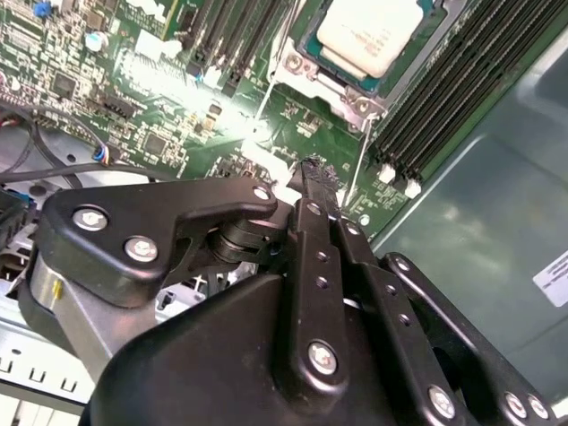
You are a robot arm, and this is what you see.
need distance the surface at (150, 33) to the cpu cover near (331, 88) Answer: 10.2 cm.
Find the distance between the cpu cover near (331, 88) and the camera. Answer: 19.6 cm.
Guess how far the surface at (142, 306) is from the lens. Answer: 7.2 cm.
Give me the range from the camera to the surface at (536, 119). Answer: 17.9 cm.
